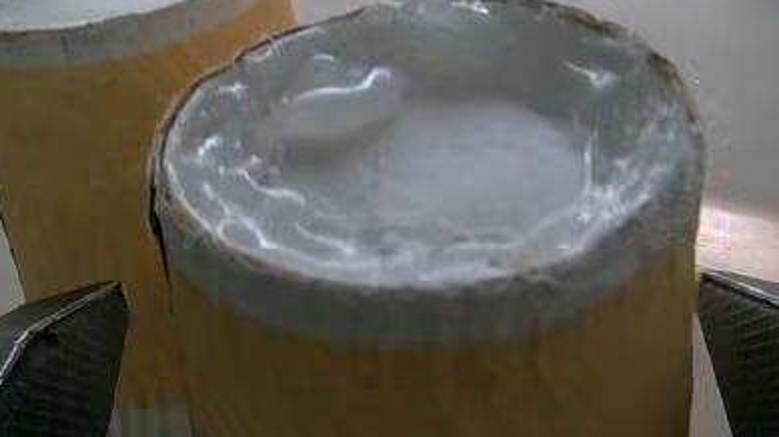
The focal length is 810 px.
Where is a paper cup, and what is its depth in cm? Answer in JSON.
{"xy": [433, 277], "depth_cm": 6.6}
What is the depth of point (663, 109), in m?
0.079
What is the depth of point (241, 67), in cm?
9.4
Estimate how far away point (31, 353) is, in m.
0.075
